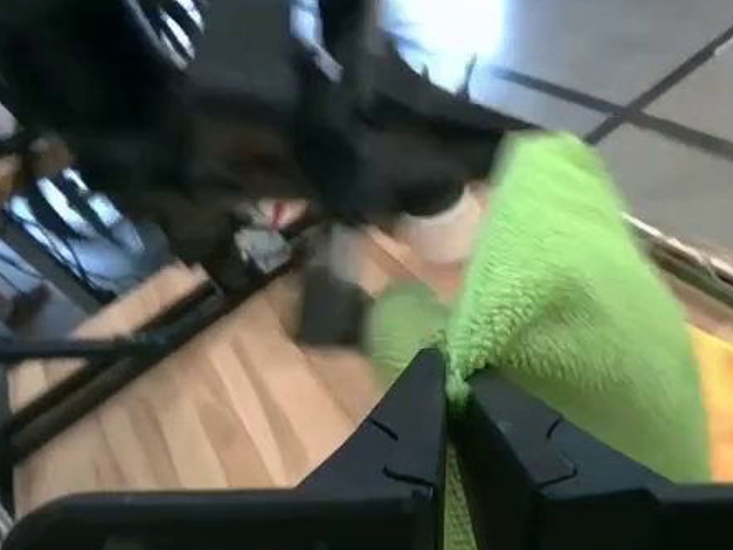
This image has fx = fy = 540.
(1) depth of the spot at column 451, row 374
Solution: 9.1 cm.
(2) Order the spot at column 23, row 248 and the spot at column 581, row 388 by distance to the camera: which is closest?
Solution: The spot at column 581, row 388.
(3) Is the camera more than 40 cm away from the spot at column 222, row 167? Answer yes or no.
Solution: No.
